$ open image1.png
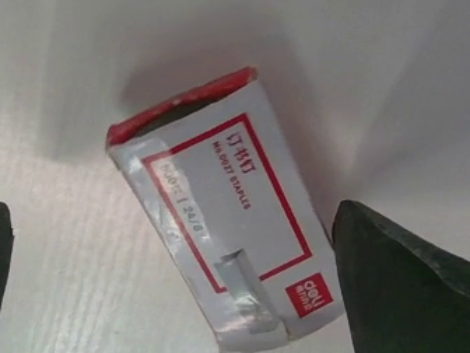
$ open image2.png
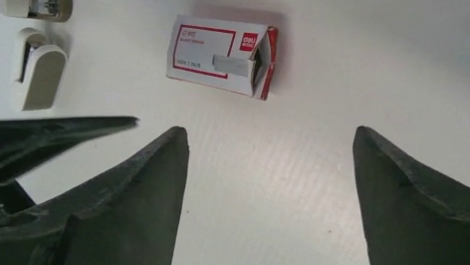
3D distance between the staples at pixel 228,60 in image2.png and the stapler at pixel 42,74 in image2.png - 19.4 centimeters.
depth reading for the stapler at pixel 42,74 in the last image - 33.9 centimeters.
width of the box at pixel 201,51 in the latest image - 3.7 centimeters.
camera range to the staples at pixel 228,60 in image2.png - 23.1 centimeters.
